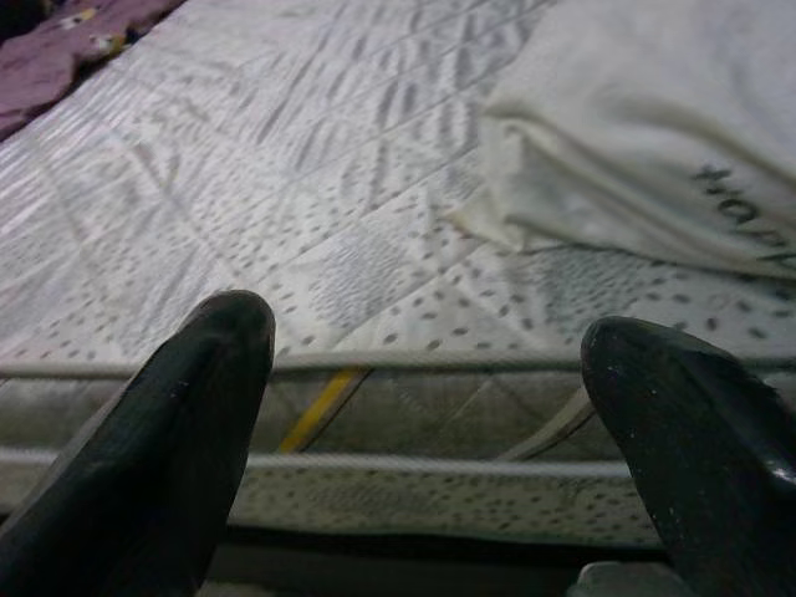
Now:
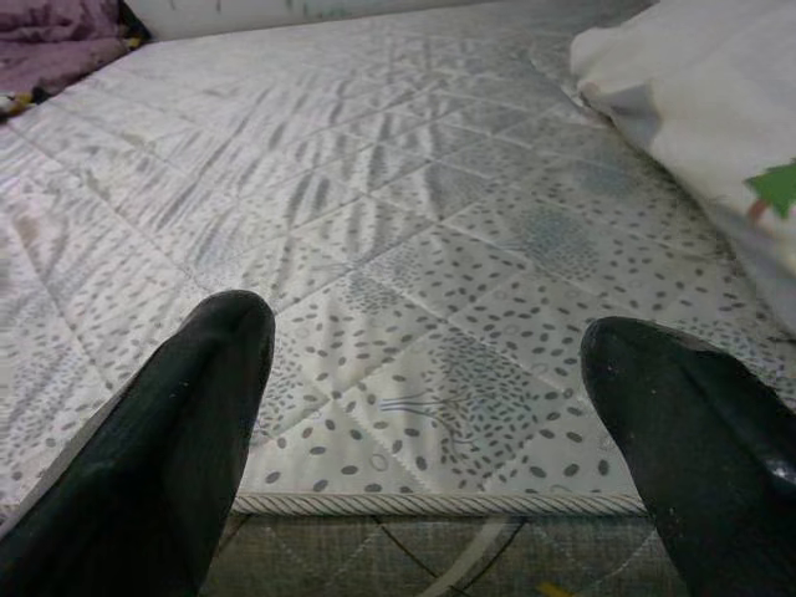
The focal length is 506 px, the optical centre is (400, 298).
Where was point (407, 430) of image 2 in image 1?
[512, 298]
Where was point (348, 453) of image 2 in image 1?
[458, 318]
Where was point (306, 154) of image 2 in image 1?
[391, 63]
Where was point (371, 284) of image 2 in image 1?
[467, 175]
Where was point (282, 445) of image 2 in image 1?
[396, 313]
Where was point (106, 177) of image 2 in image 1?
[203, 102]
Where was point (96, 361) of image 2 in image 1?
[222, 255]
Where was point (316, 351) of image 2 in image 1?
[419, 235]
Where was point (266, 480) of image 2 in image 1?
[384, 341]
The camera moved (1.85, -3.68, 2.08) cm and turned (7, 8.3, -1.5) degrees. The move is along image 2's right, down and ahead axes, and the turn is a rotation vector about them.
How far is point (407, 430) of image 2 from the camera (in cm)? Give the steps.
Same point in image 1: (512, 298)
Lens distortion: small
With the camera's turn undone = (512, 298) rotated by (-7, -8.3, 1.5) degrees = (437, 362)
Parallax in y = 362 − 430 = -68 px
Pixels from centre = 362 − 298 = 64 px
Depth = (focal length × move down − pixels from centre × move ahead) ÷ parallax = (506 × (-3.68) − 64 × 2.08) ÷ (-68) = (-1862.08 − 133.12) ÷ (-68) = -1995.2 ÷ (-68) = 29.3 cm
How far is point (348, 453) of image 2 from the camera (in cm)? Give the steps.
Same point in image 1: (458, 318)
Lens distortion: small
With the camera's turn undone = (458, 318) rotated by (-7, -8.3, 1.5) degrees = (383, 381)
Parallax in y = 381 − 453 = -72 px
Pixels from centre = 381 − 298 = 83 px
Depth = (focal length × move down − pixels from centre × move ahead) ÷ parallax = (506 × (-3.68) − 83 × 2.08) ÷ (-72) = (-1862.08 − 172.64) ÷ (-72) = -2034.72 ÷ (-72) = 28.3 cm
